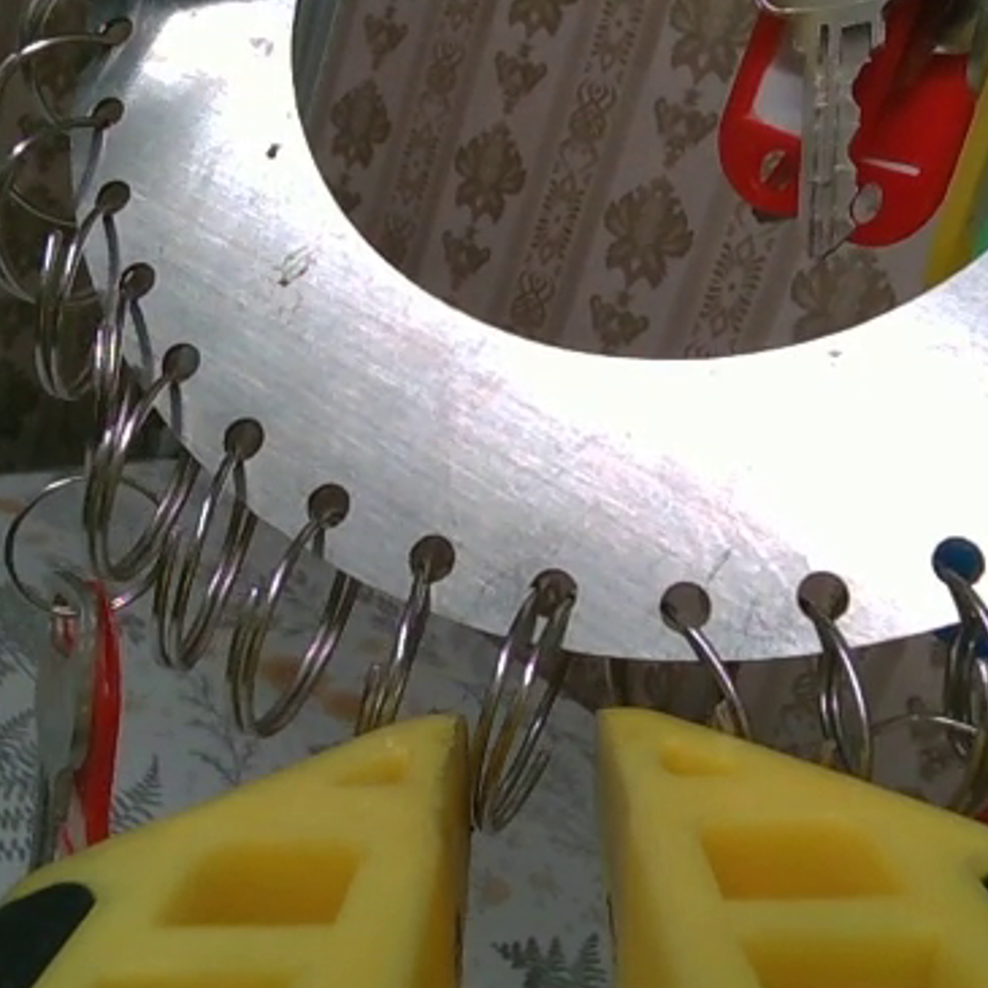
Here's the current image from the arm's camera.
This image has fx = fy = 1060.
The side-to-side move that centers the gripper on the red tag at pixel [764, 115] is 3.4 cm right.
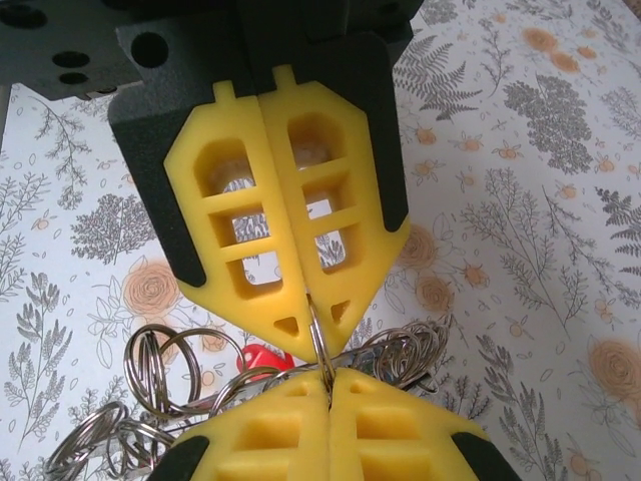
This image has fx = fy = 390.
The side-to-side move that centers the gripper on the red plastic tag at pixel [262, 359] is 3.9 cm left.
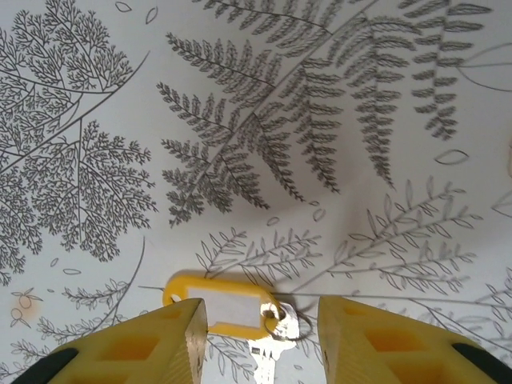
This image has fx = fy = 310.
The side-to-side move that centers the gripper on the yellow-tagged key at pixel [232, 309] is 1.1 cm left.
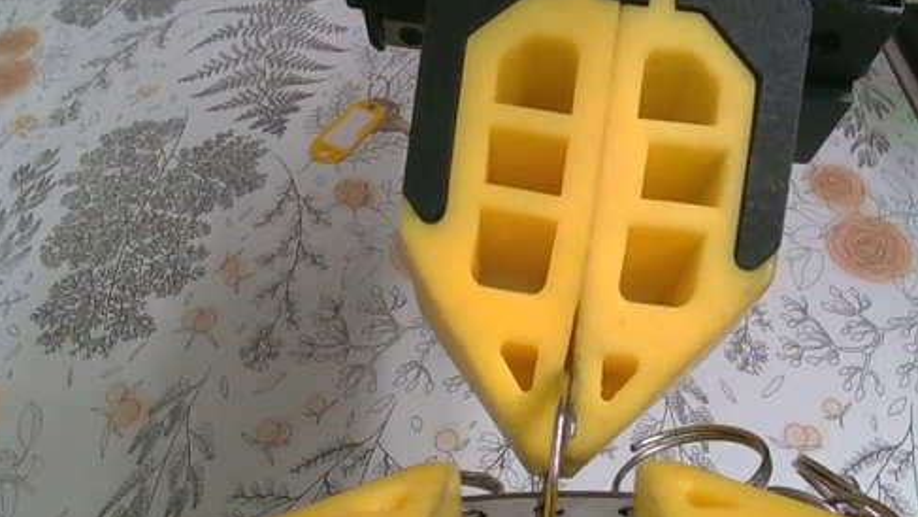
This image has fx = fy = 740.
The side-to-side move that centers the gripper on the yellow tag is 10.0 cm left.
